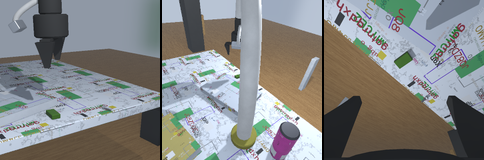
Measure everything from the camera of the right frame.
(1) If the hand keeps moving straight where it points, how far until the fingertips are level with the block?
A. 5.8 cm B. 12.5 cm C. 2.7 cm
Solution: B
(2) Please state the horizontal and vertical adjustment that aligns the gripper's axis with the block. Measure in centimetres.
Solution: Left by 0.1 cm, up by 0.8 cm.
